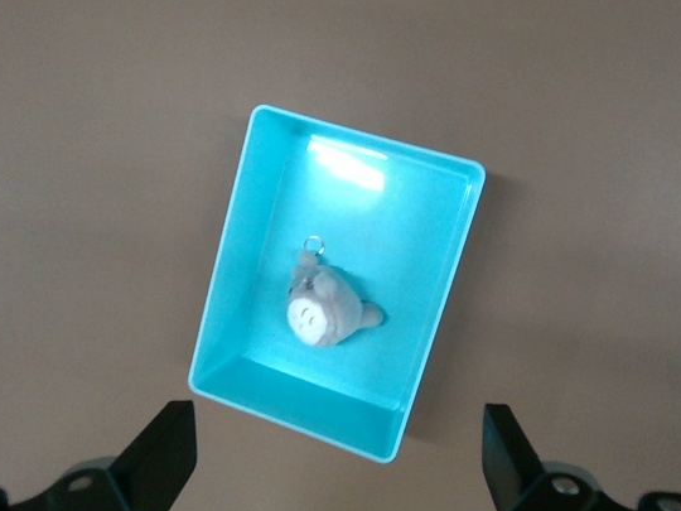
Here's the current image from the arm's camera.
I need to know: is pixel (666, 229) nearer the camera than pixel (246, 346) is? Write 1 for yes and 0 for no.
1
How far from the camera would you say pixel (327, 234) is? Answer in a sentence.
The image puts pixel (327, 234) at a depth of 0.599 metres.
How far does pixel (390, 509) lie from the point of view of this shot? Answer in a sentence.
From the look of it, pixel (390, 509) is 0.627 metres from the camera.
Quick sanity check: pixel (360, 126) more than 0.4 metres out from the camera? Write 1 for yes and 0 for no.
1
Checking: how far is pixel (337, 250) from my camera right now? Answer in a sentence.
In camera coordinates, pixel (337, 250) has a depth of 0.599 metres.
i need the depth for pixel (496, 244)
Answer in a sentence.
The depth at pixel (496, 244) is 0.554 metres.
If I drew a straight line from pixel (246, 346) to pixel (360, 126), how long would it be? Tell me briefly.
Straight-line distance, pixel (246, 346) to pixel (360, 126): 0.313 metres.
